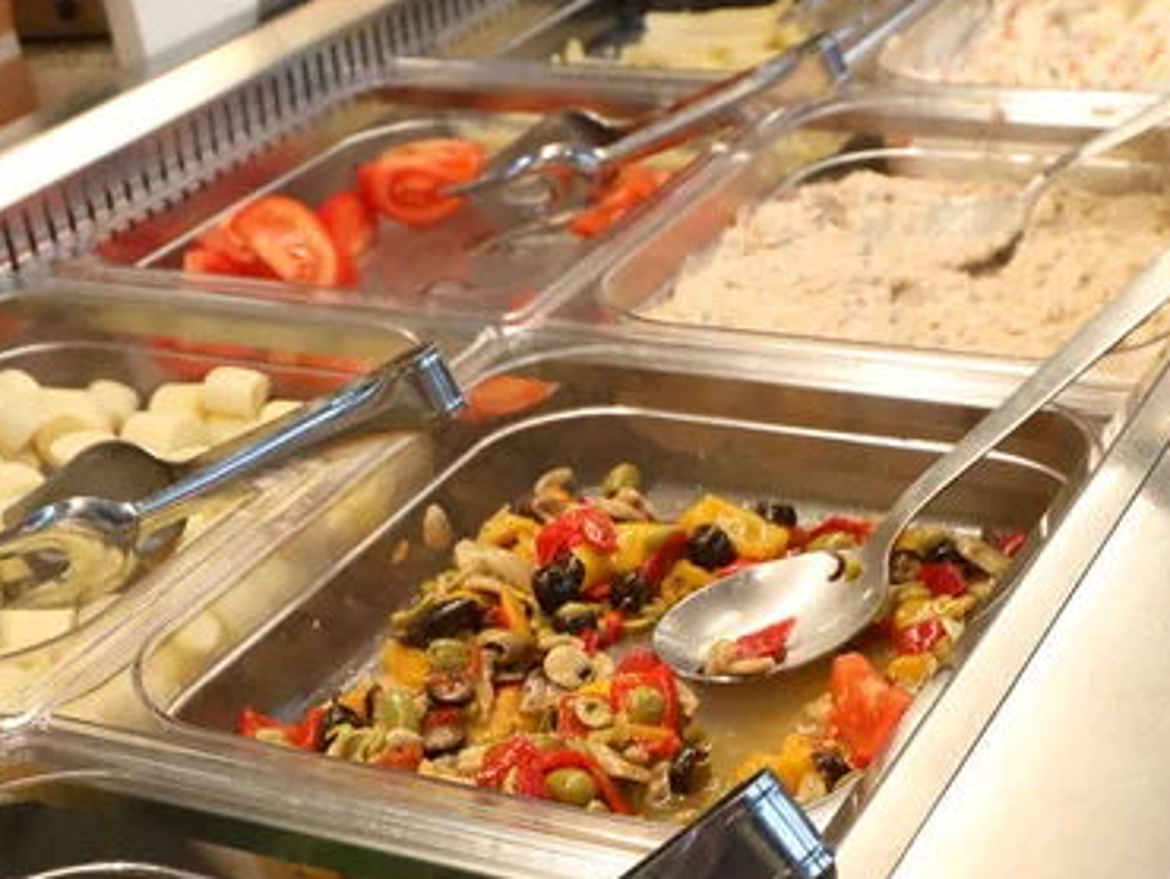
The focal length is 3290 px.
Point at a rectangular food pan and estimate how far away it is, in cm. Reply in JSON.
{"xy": [671, 466], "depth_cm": 109.0}
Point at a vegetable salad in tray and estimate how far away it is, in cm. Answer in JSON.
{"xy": [589, 586], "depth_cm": 102.1}
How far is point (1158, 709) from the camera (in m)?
0.804
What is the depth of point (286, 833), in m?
0.869
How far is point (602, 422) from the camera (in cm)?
109.3
